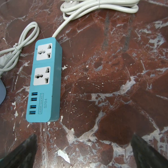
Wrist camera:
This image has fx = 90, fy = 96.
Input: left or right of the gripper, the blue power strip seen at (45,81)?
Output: Left.
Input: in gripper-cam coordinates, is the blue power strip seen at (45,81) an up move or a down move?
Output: Up.
